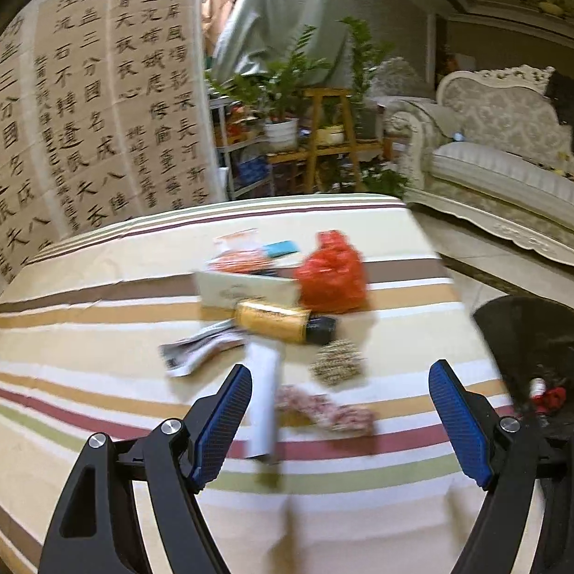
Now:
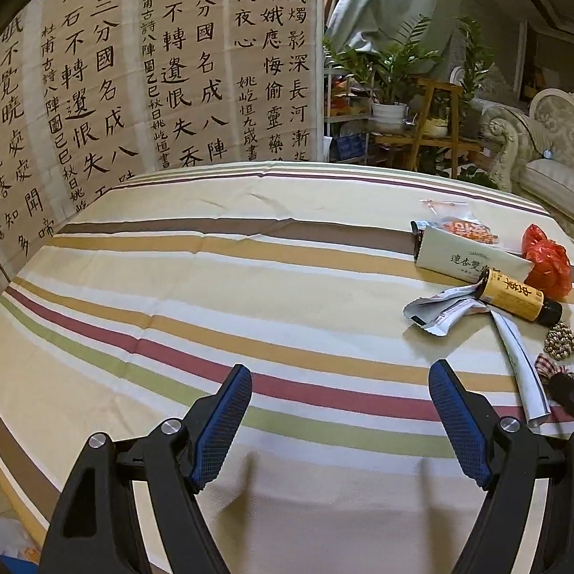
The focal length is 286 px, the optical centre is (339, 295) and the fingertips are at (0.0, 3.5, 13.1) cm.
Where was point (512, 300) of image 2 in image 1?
[266, 327]
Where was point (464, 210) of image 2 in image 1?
[253, 237]
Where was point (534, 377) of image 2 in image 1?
[264, 412]
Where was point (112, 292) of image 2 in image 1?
[16, 362]
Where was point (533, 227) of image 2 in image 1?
[324, 234]
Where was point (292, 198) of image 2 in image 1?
[130, 258]
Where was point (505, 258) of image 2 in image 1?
[262, 284]
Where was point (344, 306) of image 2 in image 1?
[133, 356]
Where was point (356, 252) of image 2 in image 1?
[155, 303]
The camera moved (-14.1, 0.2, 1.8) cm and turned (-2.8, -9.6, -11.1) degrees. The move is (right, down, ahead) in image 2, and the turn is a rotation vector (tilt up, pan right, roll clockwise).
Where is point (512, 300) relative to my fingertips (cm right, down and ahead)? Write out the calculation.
Match in image 1: (266, 327)
Lens distortion: too large to triangulate
Depth ≈ 17.5 cm
Right of the camera ≈ 12.2 cm
Down from the camera ≈ 0.4 cm
Offset = (right, down, depth) − fingertips = (12.2, 0.4, 17.5) − (0.0, 3.5, 13.1) = (12.2, -3.1, 4.4) cm
Between the fingers? no
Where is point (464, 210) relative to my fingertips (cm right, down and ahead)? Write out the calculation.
Match in image 1: (253, 237)
Lens distortion: too large to triangulate
Depth ≈ 23.6 cm
Right of the camera ≈ 11.4 cm
Down from the camera ≈ -7.7 cm
Offset = (right, down, depth) − fingertips = (11.4, -7.7, 23.6) − (0.0, 3.5, 13.1) = (11.4, -11.2, 10.5) cm
Between the fingers? no
